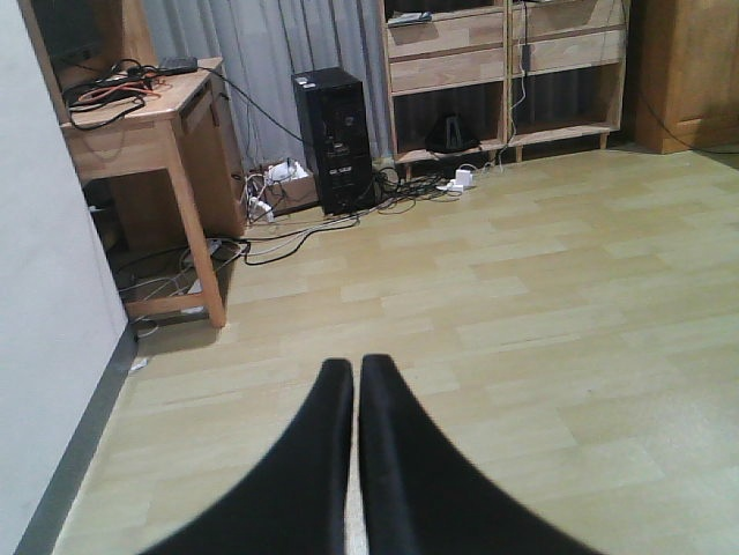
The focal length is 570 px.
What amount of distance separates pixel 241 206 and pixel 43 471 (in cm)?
158.3

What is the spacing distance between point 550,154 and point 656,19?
0.77 meters

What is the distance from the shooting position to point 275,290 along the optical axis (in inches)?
82.13

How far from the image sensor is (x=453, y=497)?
2.75 inches

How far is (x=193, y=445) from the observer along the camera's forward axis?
1.41m

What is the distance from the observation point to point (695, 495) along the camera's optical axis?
3.677 ft

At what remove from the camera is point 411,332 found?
5.698 ft

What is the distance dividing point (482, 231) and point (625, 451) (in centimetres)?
119.3

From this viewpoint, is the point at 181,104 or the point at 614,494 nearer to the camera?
the point at 614,494

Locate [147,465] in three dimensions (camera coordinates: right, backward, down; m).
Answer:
(-0.498, -1.375, 0.502)

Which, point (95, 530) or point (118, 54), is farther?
point (118, 54)

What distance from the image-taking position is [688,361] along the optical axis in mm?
1476

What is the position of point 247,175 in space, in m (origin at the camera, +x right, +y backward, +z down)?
(-0.546, -2.876, -0.398)

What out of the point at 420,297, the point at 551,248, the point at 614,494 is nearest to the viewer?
the point at 614,494

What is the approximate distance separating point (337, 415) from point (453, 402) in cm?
141.3

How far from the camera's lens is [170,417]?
1519mm

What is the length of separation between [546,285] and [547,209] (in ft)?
2.09

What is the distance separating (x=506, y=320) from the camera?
1.73m

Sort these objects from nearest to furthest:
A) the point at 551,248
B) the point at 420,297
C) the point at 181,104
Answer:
1. the point at 181,104
2. the point at 420,297
3. the point at 551,248

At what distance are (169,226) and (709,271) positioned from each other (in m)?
2.08

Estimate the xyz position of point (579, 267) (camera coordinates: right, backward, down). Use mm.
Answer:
(761, -1967, 45)

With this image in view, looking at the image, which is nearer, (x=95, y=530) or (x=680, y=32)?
(x=95, y=530)

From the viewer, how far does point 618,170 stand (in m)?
2.73
